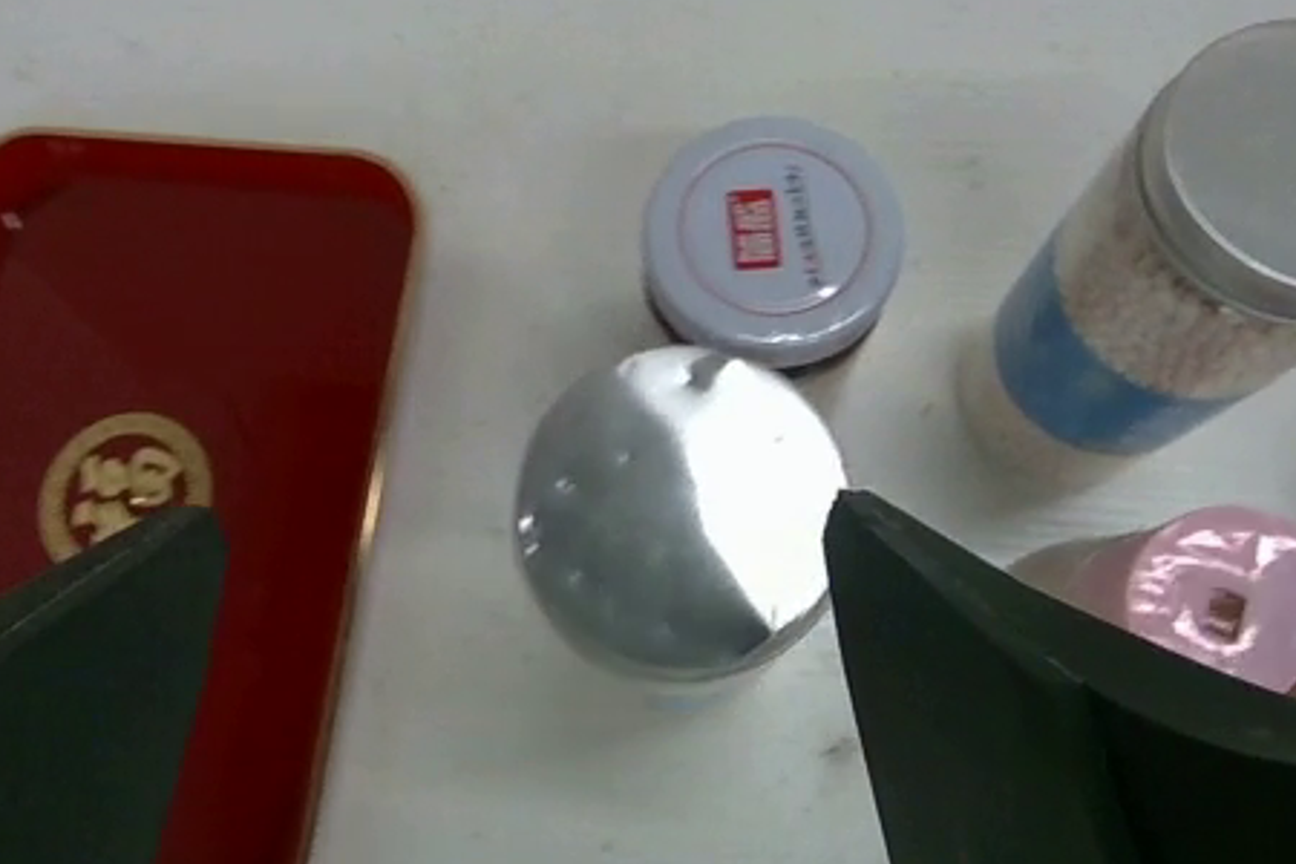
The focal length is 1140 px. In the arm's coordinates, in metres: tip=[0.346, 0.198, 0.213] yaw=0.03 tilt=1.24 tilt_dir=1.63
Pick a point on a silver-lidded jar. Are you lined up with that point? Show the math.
Silver-lidded jar: pixel (684, 476)
Spot straight below the gripper: (555, 589)
Offset right in the picture ≈ 0.023 m
Offset up in the picture ≈ 0.018 m
Picture right, in the arm's axes = (cos(yaw), sin(yaw)) = (cos(0.03), sin(0.03)) = (1.000, 0.030)
Picture up, in the arm's axes = (-sin(yaw), cos(yaw)) = (-0.030, 1.000)
Move = offset right × picture right + offset up × picture up = 0.023 × (1.000, 0.030) + 0.018 × (-0.030, 1.000) = (0.022, 0.019) m
Target = tip + move = (0.346, 0.198) + (0.022, 0.019) = (0.368, 0.217) m
Length of the move = √(0.022² + 0.019²) = 0.029 m
Lined up (within 0.02 m)? 0.029 ≥ 0.02, so no
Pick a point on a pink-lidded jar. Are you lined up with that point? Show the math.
Pink-lidded jar: pixel (1228, 586)
Spot straight below the gripper: (555, 589)
Offset right in the picture ≈ 0.128 m
Offset up in the picture ≈ 0.004 m
Picture right, in the arm's axes = (cos(yaw), sin(yaw)) = (cos(0.03), sin(0.03)) = (1.000, 0.030)
Picture up, in the arm's axes = (-sin(yaw), cos(yaw)) = (-0.030, 1.000)
Move = offset right × picture right + offset up × picture up = 0.128 × (1.000, 0.030) + 0.004 × (-0.030, 1.000) = (0.128, 0.008) m
Target = tip + move = (0.346, 0.198) + (0.128, 0.008) = (0.474, 0.206) m
Length of the move = √(0.128² + 0.008²) = 0.128 m
Lined up (within 0.02 m)? 0.128 ≥ 0.02, so no
